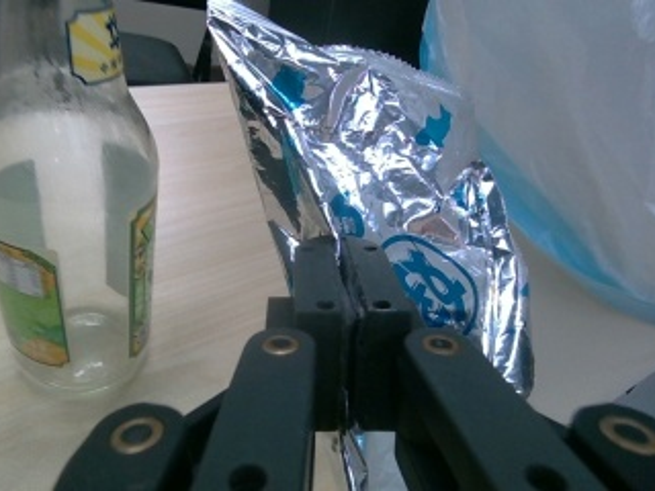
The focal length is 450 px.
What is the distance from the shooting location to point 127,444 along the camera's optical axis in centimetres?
5.2

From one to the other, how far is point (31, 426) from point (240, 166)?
0.270m

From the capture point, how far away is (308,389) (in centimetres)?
6.1

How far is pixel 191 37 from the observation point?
4.800 ft

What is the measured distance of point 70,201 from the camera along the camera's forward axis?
0.448ft

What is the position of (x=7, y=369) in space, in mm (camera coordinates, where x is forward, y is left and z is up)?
(203, 156, -60)

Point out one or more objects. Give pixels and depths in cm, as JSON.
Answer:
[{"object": "foil snack bag", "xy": [371, 154], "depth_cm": 12.8}, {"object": "bottle", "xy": [58, 224], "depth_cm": 13.8}, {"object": "pale blue liner", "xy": [596, 131], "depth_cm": 16.9}]

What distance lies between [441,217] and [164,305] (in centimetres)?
19.0

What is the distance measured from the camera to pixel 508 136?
192 mm

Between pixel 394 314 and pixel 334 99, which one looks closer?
pixel 394 314

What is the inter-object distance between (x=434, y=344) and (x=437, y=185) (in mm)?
70

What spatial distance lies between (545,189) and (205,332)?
0.189 m

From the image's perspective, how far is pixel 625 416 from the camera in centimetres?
6.1

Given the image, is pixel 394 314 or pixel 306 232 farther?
pixel 306 232

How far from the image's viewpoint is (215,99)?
502 millimetres

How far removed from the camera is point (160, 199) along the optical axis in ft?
1.099

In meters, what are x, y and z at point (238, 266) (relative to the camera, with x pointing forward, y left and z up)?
(0.304, 0.062, -0.015)

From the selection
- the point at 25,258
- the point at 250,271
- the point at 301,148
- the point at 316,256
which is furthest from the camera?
the point at 250,271
